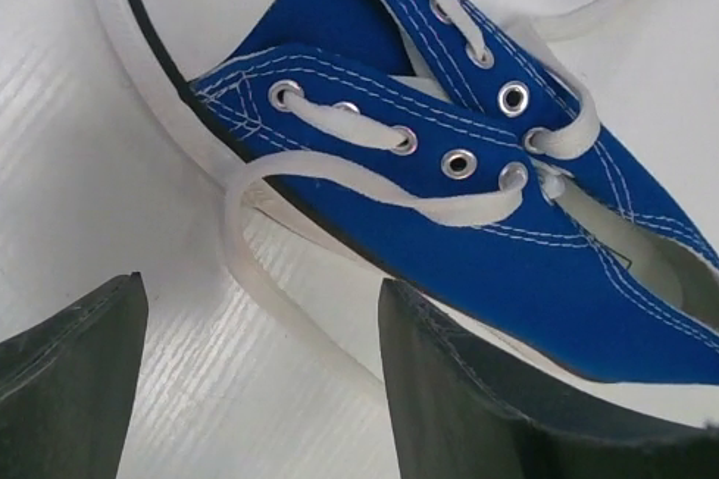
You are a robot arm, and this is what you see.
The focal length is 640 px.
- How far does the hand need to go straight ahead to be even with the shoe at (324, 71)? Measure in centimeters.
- ~6 cm
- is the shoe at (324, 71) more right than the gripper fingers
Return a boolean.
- true
